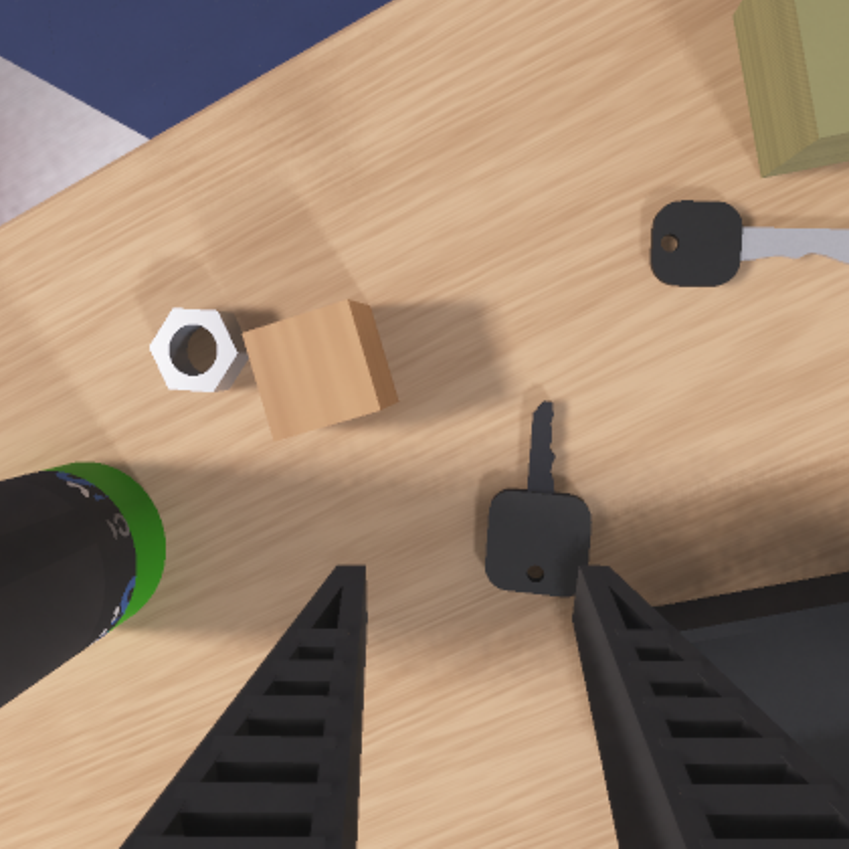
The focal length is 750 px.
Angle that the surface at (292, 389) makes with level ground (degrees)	0 deg
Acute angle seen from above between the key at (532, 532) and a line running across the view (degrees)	86 deg
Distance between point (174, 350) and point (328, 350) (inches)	1.8 inches
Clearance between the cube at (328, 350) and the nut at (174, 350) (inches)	0.3 inches
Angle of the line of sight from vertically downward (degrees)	9 deg
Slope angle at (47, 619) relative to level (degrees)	90 deg
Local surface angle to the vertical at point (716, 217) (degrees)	90 deg
